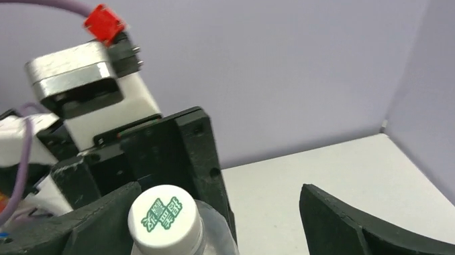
Q: distance gripper fingertips→the white cap at (x=164, y=219)?
A: 4.0 centimetres.
